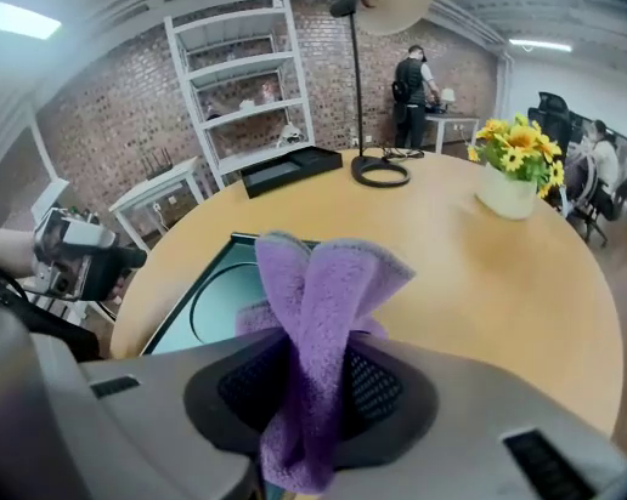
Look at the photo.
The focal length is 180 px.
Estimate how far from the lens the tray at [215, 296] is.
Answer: Somewhere near 154 millimeters.
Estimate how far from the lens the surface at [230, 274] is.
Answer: Somewhere near 171 millimeters.
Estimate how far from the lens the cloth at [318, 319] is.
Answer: Somewhere near 85 millimeters.
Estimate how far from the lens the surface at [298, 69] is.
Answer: Somewhere near 1206 millimeters.
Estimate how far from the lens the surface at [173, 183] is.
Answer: Somewhere near 1256 millimeters.
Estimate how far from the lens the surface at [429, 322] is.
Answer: Somewhere near 172 millimeters.
